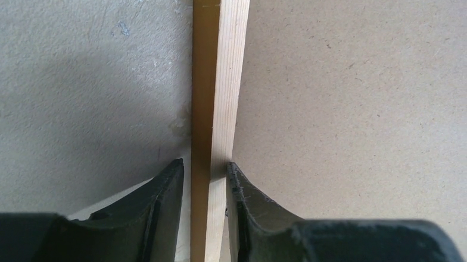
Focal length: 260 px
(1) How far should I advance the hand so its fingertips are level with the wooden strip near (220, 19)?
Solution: Estimated 0.018 m.
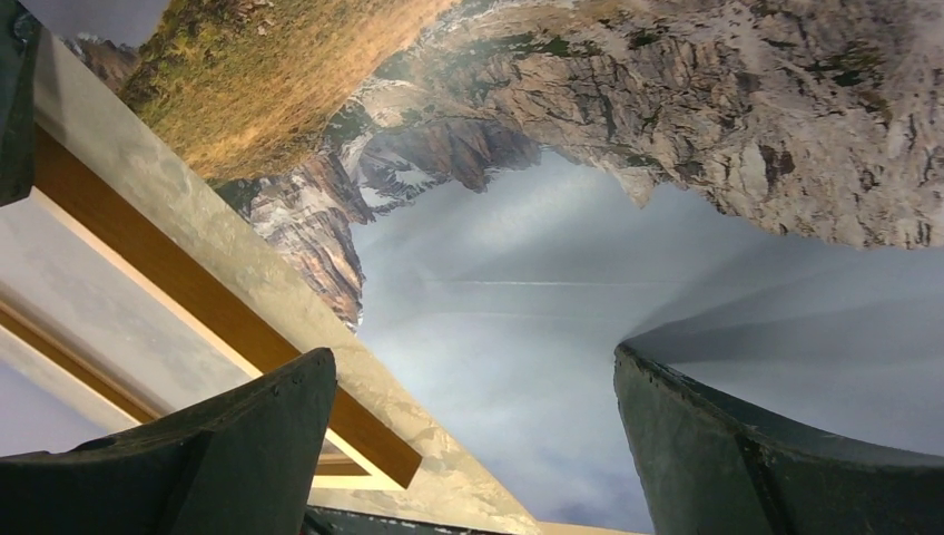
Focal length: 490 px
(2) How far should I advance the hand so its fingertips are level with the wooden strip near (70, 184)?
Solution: Estimated 0.080 m.
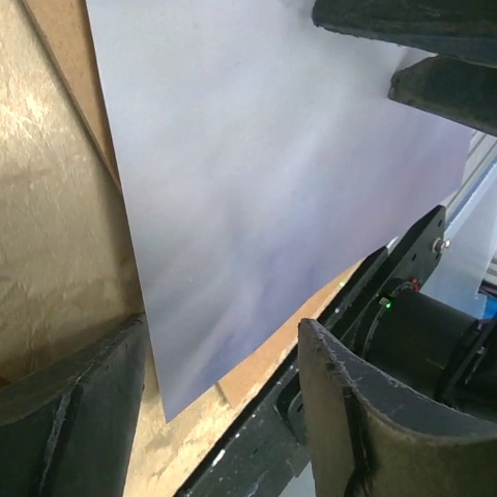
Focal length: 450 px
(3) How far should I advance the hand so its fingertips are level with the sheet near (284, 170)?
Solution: Estimated 0.063 m.
